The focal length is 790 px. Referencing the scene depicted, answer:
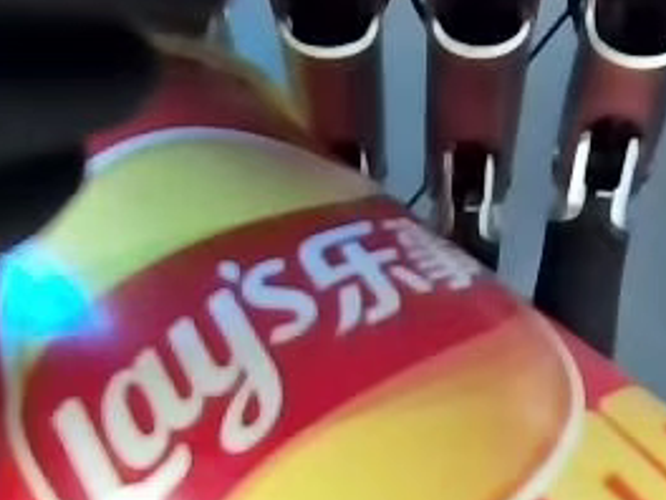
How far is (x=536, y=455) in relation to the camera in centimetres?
6.8

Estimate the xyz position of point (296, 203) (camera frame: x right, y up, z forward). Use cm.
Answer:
(-0.4, 0.5, 9.1)

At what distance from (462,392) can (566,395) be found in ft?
0.035

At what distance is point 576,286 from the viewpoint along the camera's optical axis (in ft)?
0.410

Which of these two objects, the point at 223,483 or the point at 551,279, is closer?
the point at 223,483

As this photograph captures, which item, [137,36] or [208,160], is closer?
[137,36]

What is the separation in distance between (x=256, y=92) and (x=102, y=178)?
2.9 centimetres

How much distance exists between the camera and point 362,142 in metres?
0.139

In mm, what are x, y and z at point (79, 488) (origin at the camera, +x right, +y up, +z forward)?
(-23, -22, 73)

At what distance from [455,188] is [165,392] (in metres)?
0.082

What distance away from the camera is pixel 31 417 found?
0.077 metres

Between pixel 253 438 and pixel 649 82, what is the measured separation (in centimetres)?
7.7

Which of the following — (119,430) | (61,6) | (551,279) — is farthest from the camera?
(551,279)

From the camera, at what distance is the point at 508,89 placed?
0.129 meters

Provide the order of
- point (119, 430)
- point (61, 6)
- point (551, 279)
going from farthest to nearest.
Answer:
point (551, 279) > point (119, 430) > point (61, 6)

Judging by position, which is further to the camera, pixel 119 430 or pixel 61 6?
pixel 119 430

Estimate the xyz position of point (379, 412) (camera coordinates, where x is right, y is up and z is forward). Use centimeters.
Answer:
(0.4, -1.5, 7.1)

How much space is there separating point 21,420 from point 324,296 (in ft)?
0.103

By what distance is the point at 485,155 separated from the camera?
13.7cm

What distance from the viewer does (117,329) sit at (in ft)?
0.263

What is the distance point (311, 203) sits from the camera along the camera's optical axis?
9.1cm

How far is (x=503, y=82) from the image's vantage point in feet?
0.413

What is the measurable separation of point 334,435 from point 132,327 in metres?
0.024
